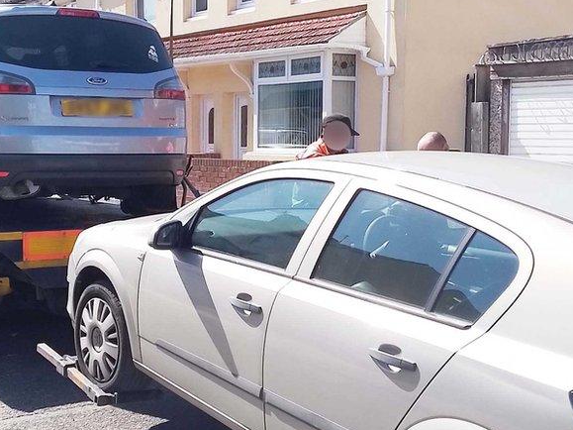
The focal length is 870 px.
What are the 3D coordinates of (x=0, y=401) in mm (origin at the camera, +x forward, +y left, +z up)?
(5280, 1778, -1162)

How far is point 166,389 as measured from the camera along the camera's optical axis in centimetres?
456

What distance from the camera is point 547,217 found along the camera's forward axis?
2.83 m

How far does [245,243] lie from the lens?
13.1 feet

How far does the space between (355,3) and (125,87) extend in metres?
9.44

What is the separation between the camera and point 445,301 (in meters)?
2.93

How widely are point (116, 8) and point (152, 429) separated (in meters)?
17.5

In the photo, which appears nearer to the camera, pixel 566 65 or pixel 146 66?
pixel 146 66

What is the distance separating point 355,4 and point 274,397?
12.2 meters

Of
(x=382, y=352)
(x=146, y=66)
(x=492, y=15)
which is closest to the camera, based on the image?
(x=382, y=352)

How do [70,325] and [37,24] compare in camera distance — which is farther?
[70,325]

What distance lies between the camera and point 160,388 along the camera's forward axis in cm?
479

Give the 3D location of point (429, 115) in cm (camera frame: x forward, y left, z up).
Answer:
(1416, -230, 160)

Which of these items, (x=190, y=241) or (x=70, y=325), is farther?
(x=70, y=325)

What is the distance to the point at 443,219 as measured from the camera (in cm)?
309

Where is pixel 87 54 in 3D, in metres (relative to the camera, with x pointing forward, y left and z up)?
(6.07, 1.41, 1.14)

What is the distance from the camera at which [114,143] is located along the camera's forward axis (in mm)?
5993

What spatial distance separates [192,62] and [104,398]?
1342 centimetres

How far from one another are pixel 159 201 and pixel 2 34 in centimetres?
175

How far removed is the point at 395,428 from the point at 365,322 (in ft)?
1.26

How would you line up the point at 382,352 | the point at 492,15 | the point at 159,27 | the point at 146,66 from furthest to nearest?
1. the point at 159,27
2. the point at 492,15
3. the point at 146,66
4. the point at 382,352

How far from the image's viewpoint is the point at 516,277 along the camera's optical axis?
2.75 m

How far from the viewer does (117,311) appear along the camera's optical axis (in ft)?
15.3
